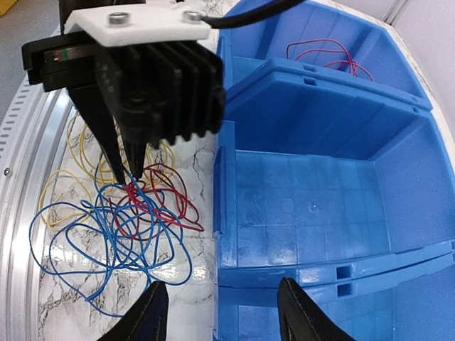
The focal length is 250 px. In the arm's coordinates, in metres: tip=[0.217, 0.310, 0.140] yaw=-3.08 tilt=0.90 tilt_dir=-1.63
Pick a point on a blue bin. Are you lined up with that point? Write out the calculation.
Blue bin: at (245, 46)
Where the gripper would land if it went straight down: (201, 283)
Gap right in the picture ~ 0.049 m
Gap up in the picture ~ 0.291 m
Picture right, in the arm's axes = (cos(yaw), sin(yaw)) = (cos(-3.08), sin(-3.08)) = (-0.998, -0.062)
Picture up, in the arm's axes = (-sin(yaw), cos(yaw)) = (0.062, -0.998)
Move = gap right * picture right + gap up * picture up = 0.049 * (-0.998, -0.062) + 0.291 * (0.062, -0.998) = (-0.031, -0.293) m
Goal = tip + move = (0.217, 0.310) + (-0.031, -0.293) = (0.186, 0.017) m
Length of the move = sqrt((-0.031)**2 + (-0.293)**2) = 0.295 m
Lined up (within 0.02 m)? 0.295 >= 0.02, so no
